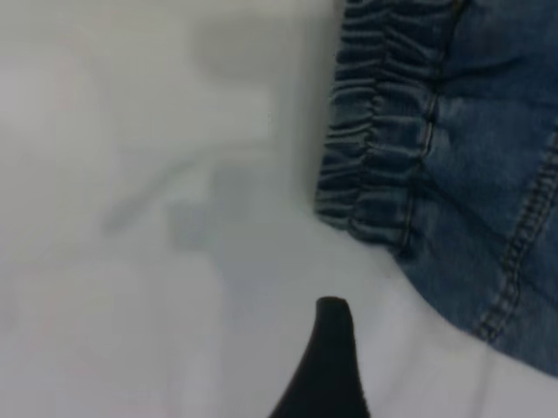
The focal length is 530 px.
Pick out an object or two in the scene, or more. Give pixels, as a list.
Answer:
- waistband (375,148)

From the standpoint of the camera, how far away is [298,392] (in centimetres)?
8.9

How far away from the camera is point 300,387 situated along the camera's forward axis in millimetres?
90

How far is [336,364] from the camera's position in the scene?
9.6 centimetres

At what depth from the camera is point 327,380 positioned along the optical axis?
3.60 inches
